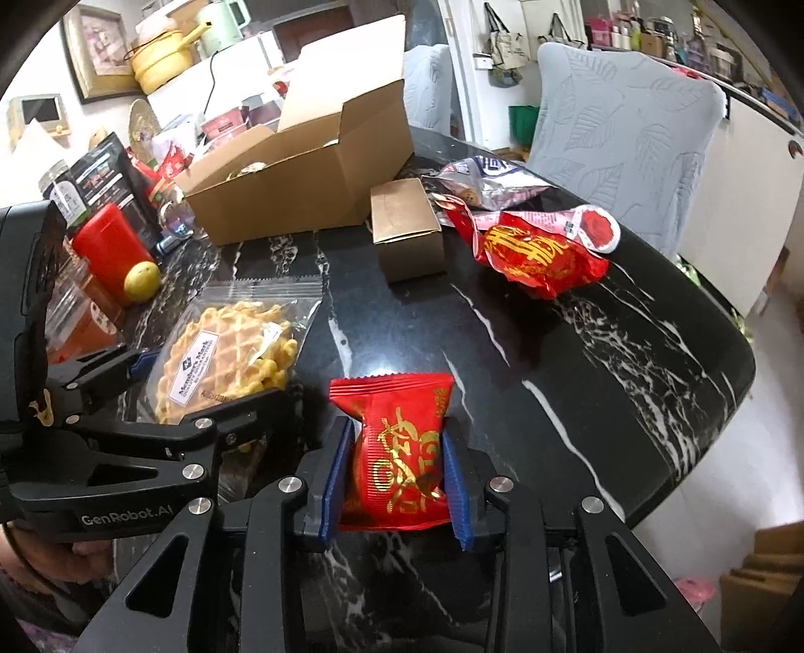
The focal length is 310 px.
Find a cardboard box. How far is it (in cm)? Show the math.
Pixel: (406, 230)
Edges: (373, 235), (438, 222)
Span in the image = sqrt((438 - 373)^2 + (235 - 222)^2) = 66 px
Actual span ≈ 4.3 cm
Depth = focal length * actual span / span in the image = 310 * 4.3 / 66 = 20.2 cm
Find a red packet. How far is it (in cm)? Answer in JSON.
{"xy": [392, 493], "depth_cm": 9.0}
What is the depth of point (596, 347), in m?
0.148
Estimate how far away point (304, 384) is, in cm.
17.8
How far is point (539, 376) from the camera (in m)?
0.147
